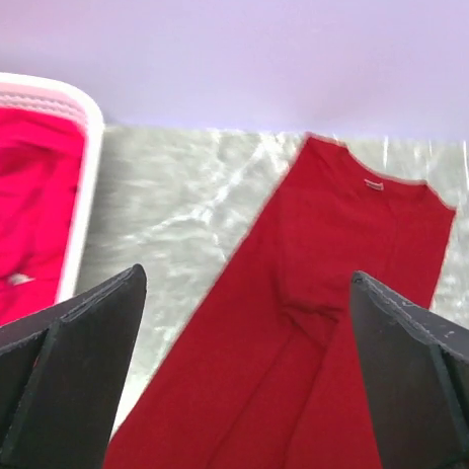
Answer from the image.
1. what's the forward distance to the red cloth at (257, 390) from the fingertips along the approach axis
~6.1 centimetres
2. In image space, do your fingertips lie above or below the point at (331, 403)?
above
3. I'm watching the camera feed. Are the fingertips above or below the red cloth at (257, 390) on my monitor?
above
